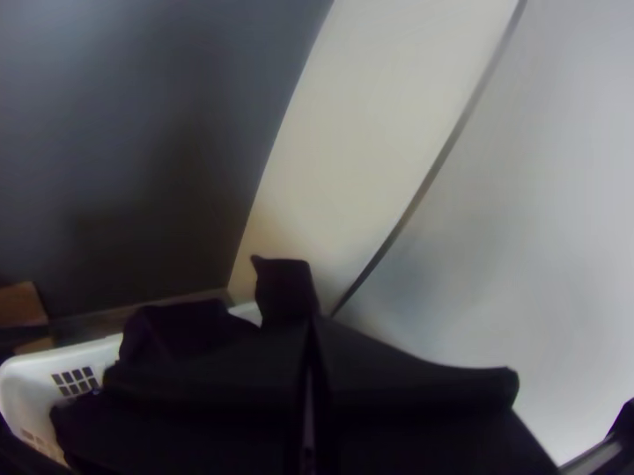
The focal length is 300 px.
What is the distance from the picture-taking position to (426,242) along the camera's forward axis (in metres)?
0.66

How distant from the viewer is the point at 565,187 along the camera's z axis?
1.318 ft

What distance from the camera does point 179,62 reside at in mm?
688

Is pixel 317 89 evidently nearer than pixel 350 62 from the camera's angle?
No

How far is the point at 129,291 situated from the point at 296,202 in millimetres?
838

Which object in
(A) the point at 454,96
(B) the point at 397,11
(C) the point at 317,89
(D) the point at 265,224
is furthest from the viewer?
(D) the point at 265,224

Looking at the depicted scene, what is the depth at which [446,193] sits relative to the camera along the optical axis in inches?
23.81

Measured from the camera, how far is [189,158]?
36.22 inches

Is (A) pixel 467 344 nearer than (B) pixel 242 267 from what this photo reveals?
Yes

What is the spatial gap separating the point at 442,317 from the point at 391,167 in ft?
1.24

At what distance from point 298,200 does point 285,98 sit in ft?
1.18

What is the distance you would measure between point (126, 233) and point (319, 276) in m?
0.71

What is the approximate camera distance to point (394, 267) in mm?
726

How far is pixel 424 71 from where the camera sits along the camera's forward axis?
60.7 cm

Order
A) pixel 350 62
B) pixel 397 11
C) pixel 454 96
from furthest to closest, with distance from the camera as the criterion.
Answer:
1. pixel 350 62
2. pixel 397 11
3. pixel 454 96

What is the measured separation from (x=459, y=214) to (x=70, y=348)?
2.495ft

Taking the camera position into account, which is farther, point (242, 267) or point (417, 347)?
point (242, 267)

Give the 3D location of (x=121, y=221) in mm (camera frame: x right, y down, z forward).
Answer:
(-680, -60, 905)

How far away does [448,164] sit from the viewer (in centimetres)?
59.6

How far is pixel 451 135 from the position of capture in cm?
58.3

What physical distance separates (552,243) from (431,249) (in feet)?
0.90

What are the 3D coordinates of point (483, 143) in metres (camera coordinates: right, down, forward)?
(0.337, -0.190, 0.526)

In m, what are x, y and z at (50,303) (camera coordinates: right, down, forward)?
(-1.102, 0.267, 0.874)
